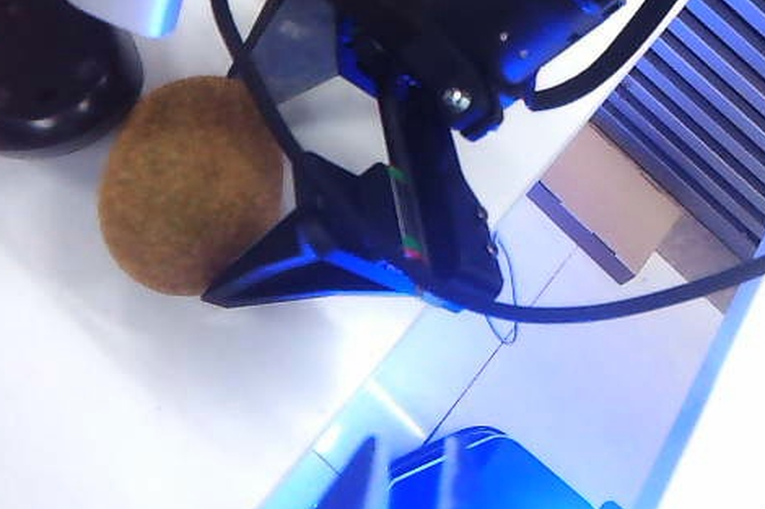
**Is the gripper more to the left than the kiwi at (187, 187) is?**
no

**In the approach direction, what's the distance between the fingertips and the kiwi at (187, 187)? Use millimeters.**
About 119 millimetres along the axis.

